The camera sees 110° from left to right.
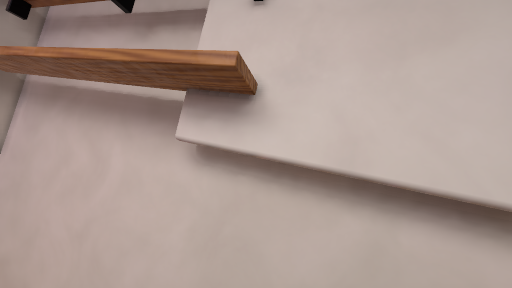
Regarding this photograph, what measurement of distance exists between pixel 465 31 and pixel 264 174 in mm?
707

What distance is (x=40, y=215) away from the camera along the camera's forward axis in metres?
1.058

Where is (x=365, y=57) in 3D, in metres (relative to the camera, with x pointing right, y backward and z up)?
(0.326, -0.535, 0.257)

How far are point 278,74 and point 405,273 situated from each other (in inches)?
28.98

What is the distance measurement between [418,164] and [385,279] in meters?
0.381

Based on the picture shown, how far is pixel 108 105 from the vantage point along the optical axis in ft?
3.367

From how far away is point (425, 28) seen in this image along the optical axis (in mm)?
500

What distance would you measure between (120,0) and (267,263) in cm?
131.6

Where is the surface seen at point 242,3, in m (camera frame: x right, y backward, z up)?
(-0.052, -0.690, 0.540)

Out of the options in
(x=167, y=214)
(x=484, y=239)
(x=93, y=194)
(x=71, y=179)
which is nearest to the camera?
(x=484, y=239)

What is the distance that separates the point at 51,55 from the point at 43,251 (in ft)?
3.528

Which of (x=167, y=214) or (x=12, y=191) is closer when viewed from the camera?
(x=167, y=214)

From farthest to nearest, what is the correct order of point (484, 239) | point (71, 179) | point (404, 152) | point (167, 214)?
point (71, 179) → point (167, 214) → point (484, 239) → point (404, 152)

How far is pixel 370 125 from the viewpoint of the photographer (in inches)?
19.88

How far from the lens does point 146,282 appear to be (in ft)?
2.606

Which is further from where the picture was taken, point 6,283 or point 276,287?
point 6,283

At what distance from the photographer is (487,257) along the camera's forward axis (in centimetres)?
50.1

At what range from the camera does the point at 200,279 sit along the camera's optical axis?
726 millimetres

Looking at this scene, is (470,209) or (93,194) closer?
(470,209)

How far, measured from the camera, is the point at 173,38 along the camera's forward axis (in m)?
0.957

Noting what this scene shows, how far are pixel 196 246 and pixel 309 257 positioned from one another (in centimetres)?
45.4

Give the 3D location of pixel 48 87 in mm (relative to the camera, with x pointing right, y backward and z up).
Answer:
(-1410, -1221, 384)

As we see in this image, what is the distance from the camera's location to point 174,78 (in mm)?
628
